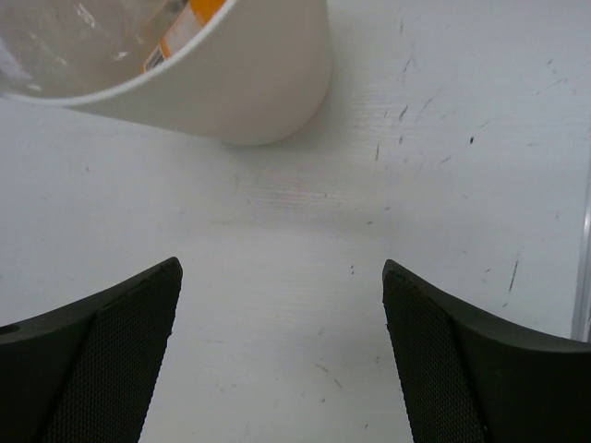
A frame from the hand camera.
Operator: Estimate the distance that separates the point at (95,415) and the point at (72,182). (in m)
Robot: Roughly 0.415 m
Operator: Is the point at (488,365) nearer to the camera than the point at (340,150), or the other way round?
Robot: The point at (488,365)
Operator: Can you tell if the point at (470,125) is more than 0.27 m away from the camera? Write 1 for yes and 0 for no.
Robot: 1
Operator: Find the distance between the point at (95,415) and the camera. (in m)
Robot: Roughly 0.087 m
Operator: Find the distance between the point at (72,182) and the camera. (in m)
Robot: Roughly 0.426 m
Operator: From where this photo was taken, how far away is the point at (52,221)? (in m)
Robot: Roughly 0.436 m
